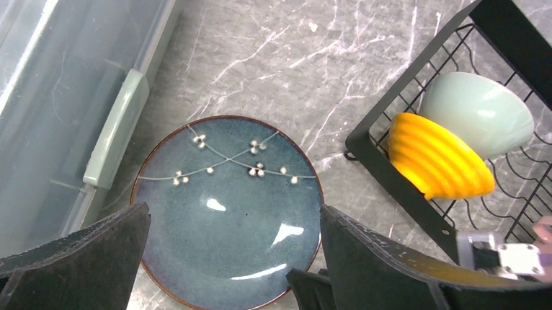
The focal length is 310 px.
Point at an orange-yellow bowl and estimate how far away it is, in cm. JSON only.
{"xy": [434, 158], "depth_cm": 30.7}
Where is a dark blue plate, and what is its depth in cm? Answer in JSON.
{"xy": [228, 187], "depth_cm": 35.7}
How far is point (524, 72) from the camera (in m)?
0.440
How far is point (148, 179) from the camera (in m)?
0.326
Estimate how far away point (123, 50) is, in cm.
21.7
